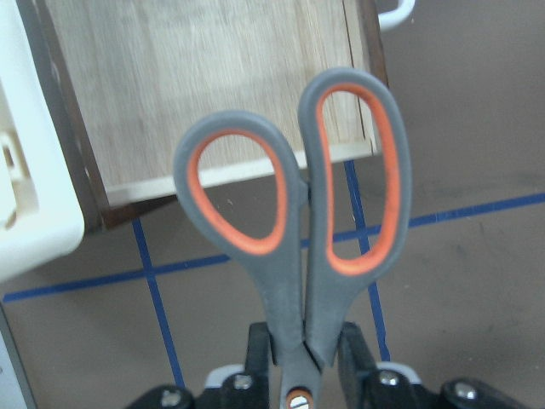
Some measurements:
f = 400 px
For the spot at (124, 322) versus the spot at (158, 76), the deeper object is the spot at (124, 322).
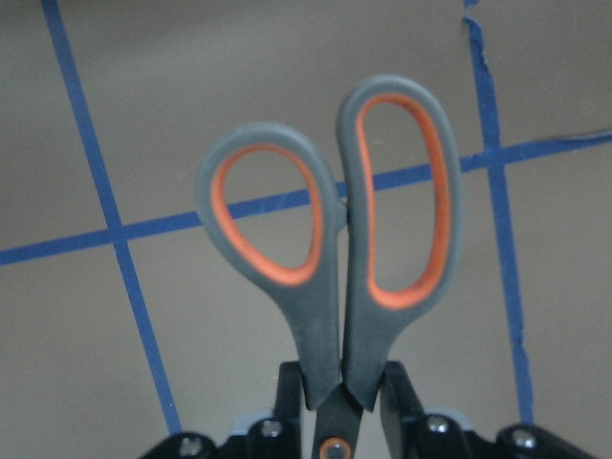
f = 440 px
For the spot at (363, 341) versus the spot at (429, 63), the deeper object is the spot at (429, 63).
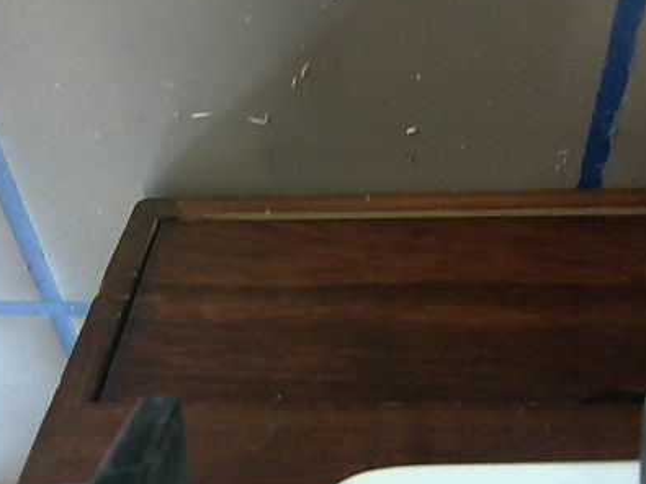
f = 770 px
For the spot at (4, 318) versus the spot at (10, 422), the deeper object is the spot at (10, 422).
